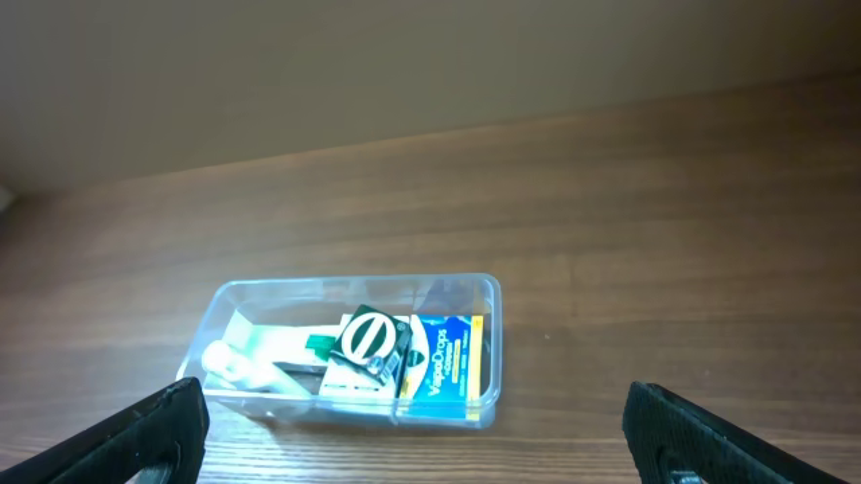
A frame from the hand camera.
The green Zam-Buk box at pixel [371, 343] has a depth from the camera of 43.5 cm.
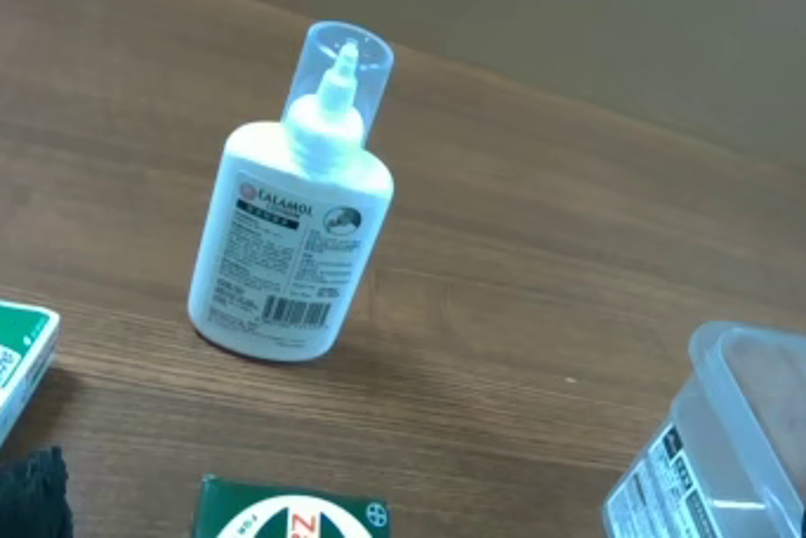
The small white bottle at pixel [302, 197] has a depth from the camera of 26.5 cm.
